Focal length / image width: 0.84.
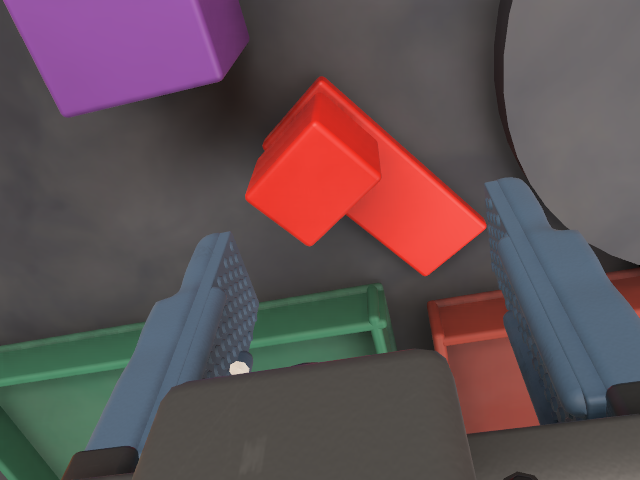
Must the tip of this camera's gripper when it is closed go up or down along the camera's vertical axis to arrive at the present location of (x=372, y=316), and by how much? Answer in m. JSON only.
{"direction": "down", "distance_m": 0.030}

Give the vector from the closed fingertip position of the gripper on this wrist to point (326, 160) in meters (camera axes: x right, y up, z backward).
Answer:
(-0.010, 0.026, -0.002)

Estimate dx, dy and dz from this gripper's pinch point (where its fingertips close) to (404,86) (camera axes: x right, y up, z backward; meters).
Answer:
(0.018, 0.058, -0.039)

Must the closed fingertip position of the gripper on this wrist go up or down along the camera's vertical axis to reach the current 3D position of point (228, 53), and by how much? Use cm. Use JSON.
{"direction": "up", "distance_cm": 5.6}

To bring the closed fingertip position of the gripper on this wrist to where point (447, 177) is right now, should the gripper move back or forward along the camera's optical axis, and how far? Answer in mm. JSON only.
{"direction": "forward", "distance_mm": 57}

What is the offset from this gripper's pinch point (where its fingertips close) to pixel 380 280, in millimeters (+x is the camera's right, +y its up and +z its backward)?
(15, -16, -86)

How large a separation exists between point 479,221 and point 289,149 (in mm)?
94

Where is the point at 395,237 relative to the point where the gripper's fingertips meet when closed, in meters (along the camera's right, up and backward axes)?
(0.019, 0.003, -0.064)

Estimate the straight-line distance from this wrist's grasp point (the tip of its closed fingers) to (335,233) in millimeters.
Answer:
74

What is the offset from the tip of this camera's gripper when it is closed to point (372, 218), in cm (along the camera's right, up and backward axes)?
(0.9, 1.1, -5.9)

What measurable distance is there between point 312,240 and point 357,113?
0.05 meters

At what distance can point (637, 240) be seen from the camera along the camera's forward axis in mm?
210

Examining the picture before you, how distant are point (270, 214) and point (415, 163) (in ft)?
0.21

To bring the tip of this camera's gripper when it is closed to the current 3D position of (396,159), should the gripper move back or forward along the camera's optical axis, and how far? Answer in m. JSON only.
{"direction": "forward", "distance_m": 0.045}

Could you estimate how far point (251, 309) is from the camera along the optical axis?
15.9 cm

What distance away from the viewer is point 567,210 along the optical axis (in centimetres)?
20.4

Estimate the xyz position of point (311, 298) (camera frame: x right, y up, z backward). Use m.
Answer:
(-0.004, -0.027, -0.246)

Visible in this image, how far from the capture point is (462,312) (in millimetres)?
239

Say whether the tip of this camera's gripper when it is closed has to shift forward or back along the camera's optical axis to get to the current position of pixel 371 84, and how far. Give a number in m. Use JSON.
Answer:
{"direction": "forward", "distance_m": 0.039}

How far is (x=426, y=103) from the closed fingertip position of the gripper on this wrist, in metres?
0.07
